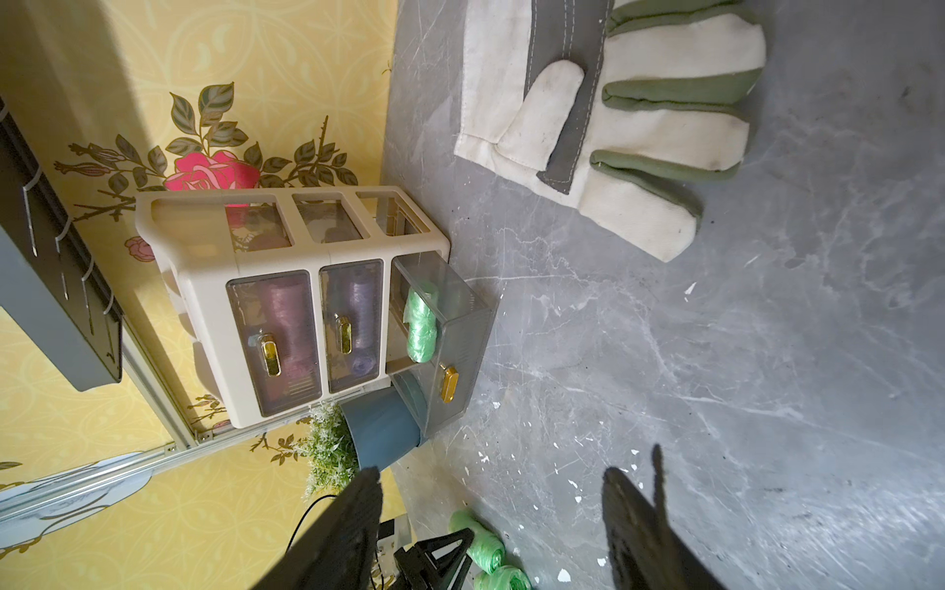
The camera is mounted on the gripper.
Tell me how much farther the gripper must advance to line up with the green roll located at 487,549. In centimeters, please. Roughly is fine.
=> 19
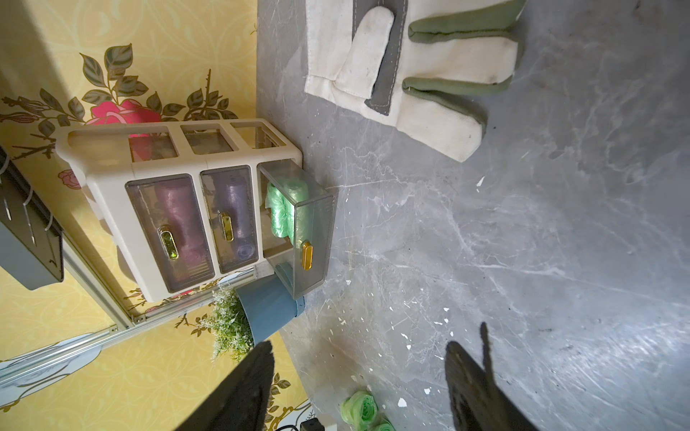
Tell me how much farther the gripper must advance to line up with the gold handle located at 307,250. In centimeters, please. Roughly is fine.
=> 23
